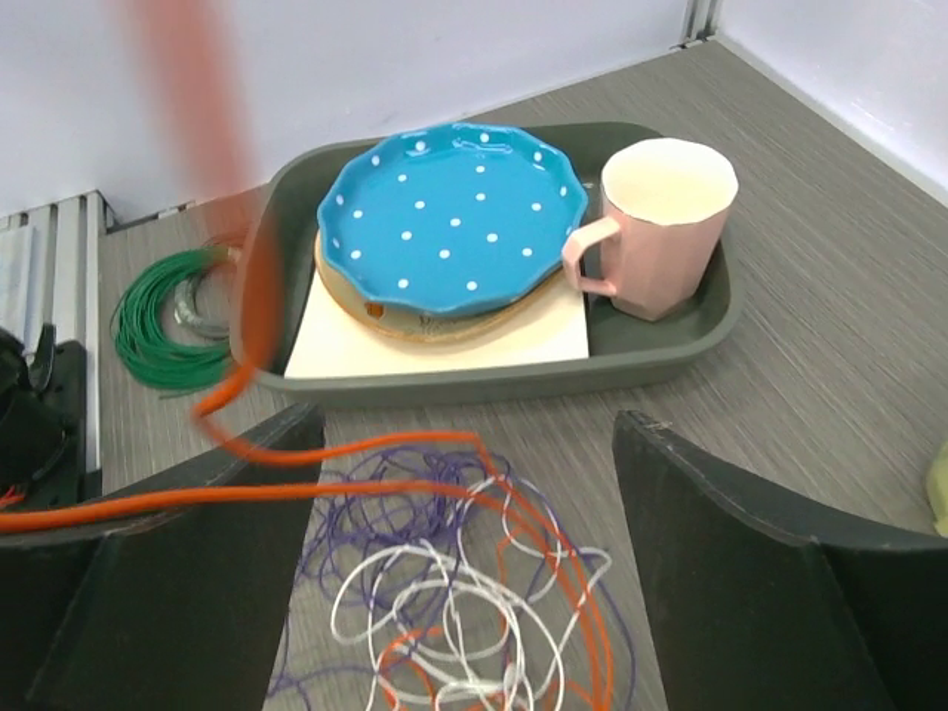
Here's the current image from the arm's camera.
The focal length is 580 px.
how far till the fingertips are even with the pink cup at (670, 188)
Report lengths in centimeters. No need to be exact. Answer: 24 centimeters
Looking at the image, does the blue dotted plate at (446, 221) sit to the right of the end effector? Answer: No
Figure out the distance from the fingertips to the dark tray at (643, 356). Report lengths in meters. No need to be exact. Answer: 0.23 meters
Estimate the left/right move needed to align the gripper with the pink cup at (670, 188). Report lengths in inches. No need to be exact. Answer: 5 inches right
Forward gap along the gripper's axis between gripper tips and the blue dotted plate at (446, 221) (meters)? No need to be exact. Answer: 0.27 meters
